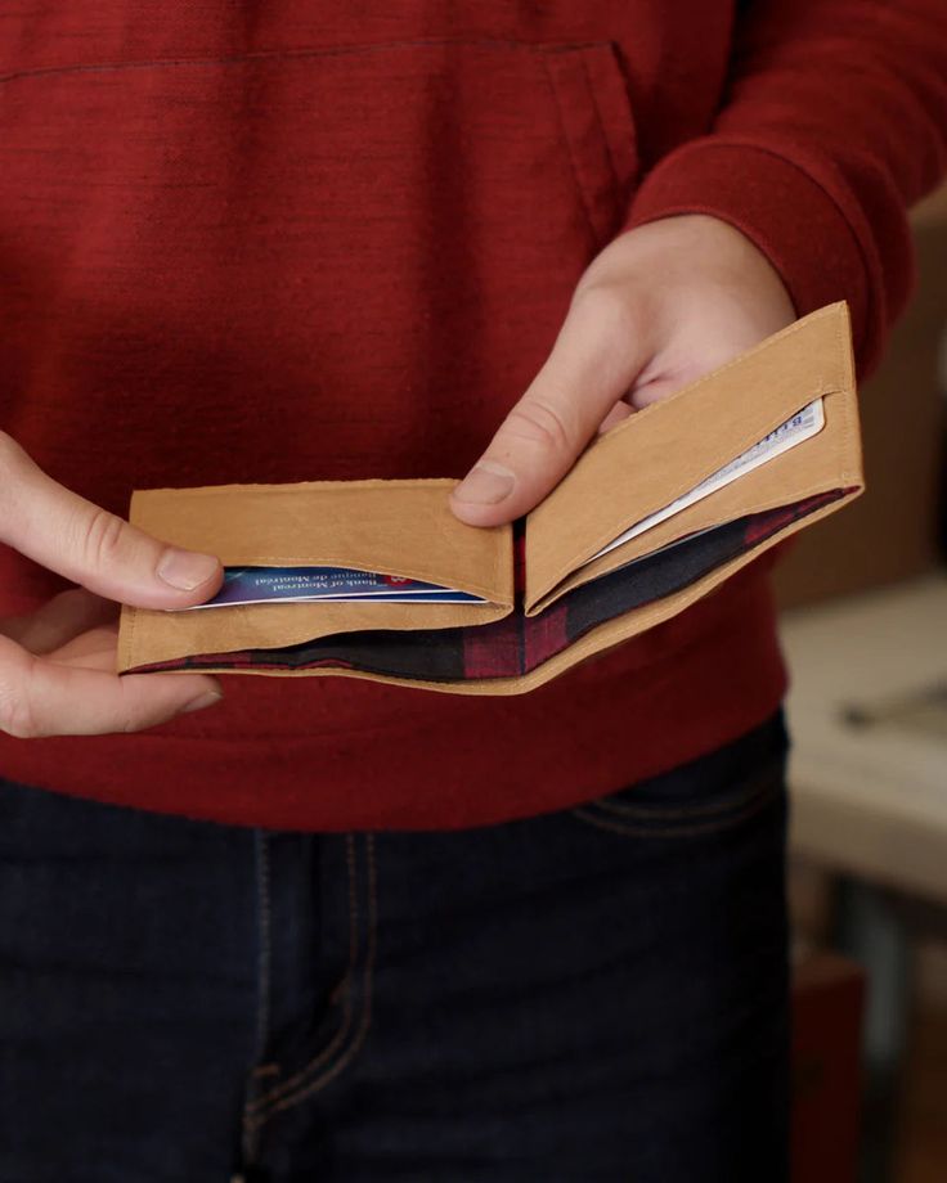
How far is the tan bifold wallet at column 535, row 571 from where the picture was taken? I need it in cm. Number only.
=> 55.4
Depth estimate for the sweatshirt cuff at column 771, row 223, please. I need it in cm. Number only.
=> 59.6
